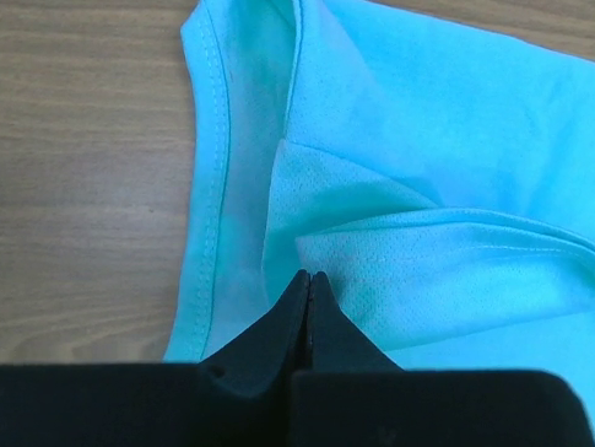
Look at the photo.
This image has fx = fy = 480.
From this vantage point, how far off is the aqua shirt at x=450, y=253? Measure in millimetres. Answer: 195
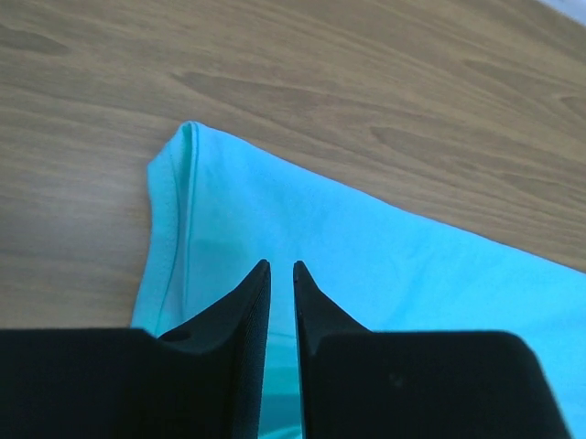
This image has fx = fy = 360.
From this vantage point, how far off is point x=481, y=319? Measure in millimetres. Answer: 255
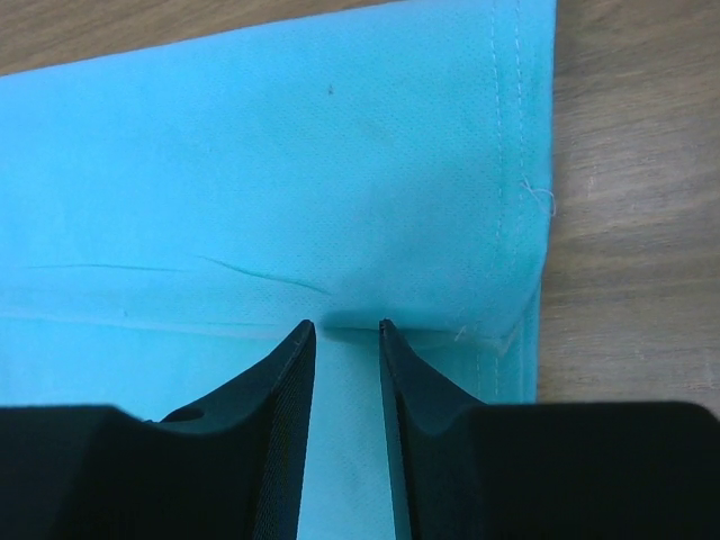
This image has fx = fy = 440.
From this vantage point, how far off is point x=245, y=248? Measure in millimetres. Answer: 171
